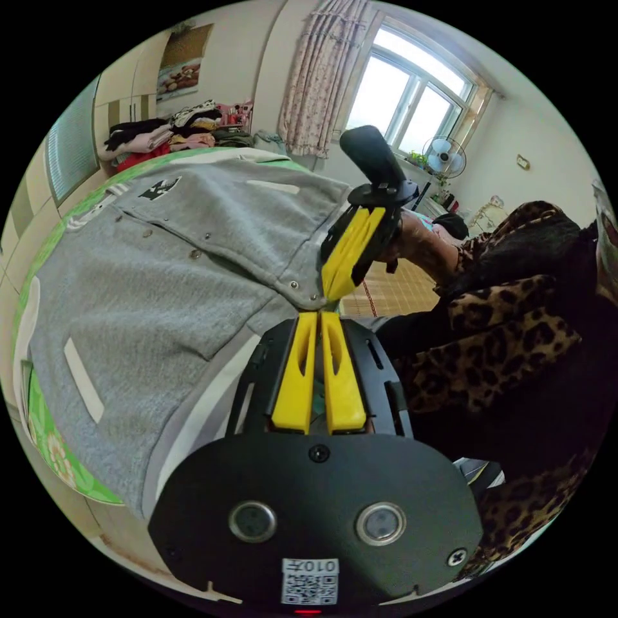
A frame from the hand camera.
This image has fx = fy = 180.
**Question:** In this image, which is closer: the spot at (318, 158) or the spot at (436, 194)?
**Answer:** The spot at (318, 158)

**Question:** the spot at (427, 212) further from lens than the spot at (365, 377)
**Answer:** Yes

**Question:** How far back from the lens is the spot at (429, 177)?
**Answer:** 1.76 meters

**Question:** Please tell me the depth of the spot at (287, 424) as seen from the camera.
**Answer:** 0.06 meters

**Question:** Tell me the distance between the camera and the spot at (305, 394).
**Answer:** 0.07 meters

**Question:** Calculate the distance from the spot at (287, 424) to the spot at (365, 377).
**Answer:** 0.04 meters

